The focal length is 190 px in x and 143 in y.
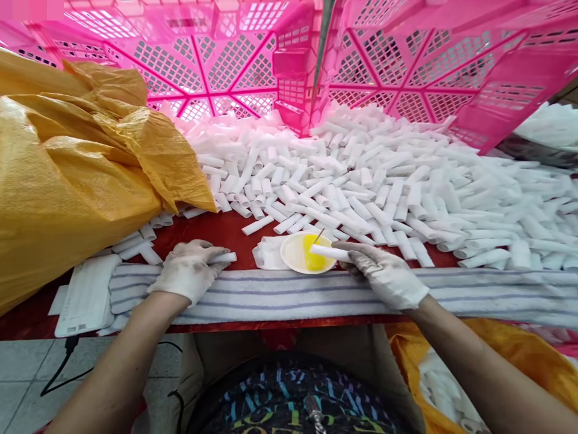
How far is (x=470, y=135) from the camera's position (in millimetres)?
611

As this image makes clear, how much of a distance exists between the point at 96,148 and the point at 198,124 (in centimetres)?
37.6

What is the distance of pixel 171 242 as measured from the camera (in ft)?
1.171

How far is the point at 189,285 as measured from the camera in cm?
23.9

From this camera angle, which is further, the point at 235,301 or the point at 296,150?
the point at 296,150

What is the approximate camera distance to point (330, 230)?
0.375 meters

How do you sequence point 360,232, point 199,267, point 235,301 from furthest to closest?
1. point 360,232
2. point 235,301
3. point 199,267

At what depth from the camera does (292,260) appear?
1.117ft

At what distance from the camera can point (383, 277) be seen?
0.839ft

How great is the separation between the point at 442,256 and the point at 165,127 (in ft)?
1.796

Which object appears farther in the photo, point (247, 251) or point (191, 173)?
point (247, 251)

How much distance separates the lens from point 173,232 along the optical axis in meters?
0.368

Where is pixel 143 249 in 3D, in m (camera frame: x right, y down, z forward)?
(-0.278, 0.083, 0.326)

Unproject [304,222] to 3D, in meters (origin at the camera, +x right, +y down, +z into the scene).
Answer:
(0.029, 0.016, 0.398)

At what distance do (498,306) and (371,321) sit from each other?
194 millimetres

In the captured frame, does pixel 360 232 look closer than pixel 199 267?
No

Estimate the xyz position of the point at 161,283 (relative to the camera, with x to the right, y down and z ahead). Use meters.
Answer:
(-0.173, 0.120, 0.234)

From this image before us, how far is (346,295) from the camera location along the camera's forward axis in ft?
1.025

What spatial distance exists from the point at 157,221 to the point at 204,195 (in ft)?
0.448

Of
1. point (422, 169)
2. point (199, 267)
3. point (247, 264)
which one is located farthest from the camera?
point (422, 169)

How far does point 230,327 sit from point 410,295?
0.840 ft

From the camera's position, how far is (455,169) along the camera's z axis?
1.506ft

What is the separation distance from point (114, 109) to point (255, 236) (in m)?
0.350
